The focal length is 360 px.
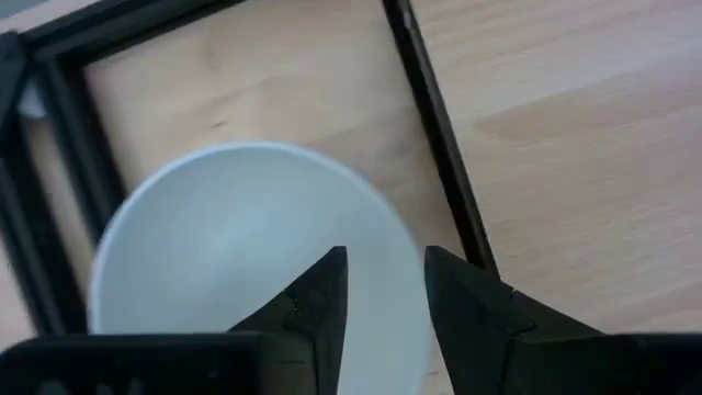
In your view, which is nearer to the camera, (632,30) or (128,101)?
(632,30)

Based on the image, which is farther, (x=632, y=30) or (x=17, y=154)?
(x=17, y=154)

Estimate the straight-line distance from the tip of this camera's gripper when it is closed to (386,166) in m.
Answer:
0.118

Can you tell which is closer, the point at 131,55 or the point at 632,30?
the point at 632,30

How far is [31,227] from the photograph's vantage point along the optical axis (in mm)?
227

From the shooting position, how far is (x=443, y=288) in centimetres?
8.8

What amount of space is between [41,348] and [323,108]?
20.0cm

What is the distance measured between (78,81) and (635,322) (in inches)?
14.82

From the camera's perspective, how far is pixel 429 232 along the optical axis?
0.219m

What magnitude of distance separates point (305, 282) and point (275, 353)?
39mm

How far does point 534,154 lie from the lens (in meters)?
0.204

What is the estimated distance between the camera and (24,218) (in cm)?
22.7

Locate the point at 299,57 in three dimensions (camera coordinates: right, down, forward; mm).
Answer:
(-34, -90, 221)

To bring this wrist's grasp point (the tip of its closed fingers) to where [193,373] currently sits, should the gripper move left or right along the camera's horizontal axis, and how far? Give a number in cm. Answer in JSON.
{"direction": "left", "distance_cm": 2.6}

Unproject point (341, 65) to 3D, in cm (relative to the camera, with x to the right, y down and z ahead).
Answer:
(-0.8, -8.4, 21.9)

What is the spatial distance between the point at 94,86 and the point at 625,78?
1.031ft

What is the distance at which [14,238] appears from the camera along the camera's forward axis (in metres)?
0.229

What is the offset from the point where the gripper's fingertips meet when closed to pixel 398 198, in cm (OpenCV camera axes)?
(1.7, -2.1, 11.0)

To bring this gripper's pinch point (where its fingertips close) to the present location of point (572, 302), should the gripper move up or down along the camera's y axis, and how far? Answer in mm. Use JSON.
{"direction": "down", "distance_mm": 41}

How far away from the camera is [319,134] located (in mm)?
222

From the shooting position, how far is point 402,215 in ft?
0.721

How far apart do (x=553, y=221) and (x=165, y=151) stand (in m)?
0.245

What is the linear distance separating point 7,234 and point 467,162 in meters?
0.298

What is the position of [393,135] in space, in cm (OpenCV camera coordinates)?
(2.4, -4.1, 21.8)

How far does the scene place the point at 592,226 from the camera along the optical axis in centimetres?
20.1
